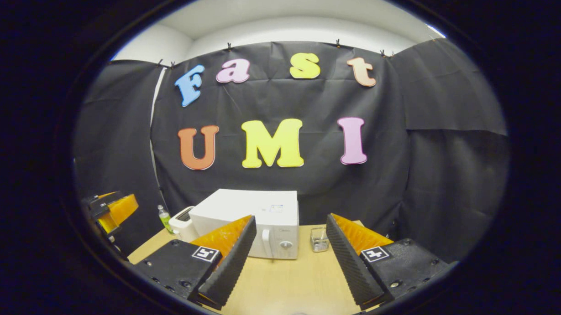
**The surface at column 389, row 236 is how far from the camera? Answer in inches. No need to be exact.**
32 inches.

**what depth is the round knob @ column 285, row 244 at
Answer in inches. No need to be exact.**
16 inches.

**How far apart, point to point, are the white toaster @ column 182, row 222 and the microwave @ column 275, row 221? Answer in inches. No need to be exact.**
17 inches.

